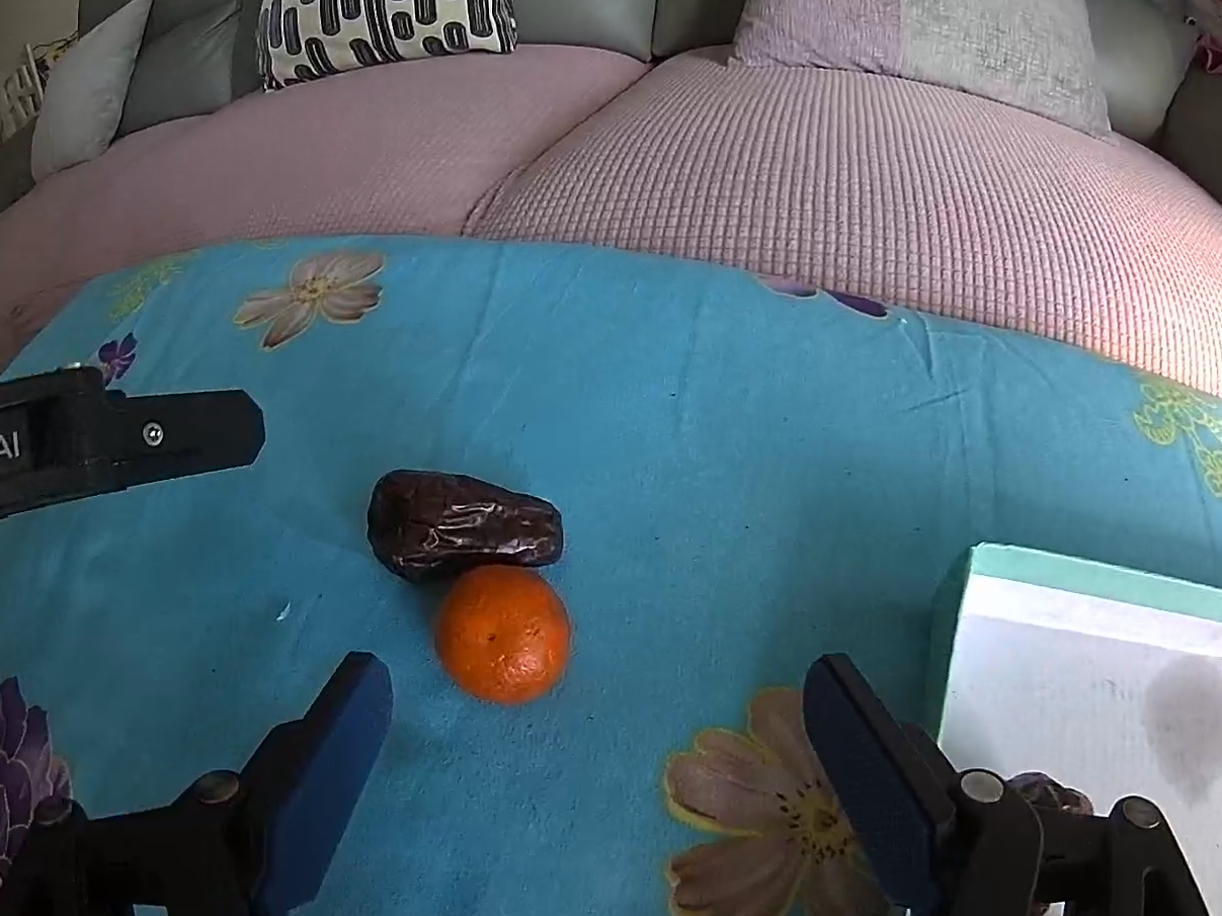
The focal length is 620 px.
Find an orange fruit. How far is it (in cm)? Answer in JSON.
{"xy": [502, 633], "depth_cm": 14.8}
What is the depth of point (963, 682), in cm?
14.4
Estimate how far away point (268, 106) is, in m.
0.58
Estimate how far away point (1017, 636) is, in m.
0.15
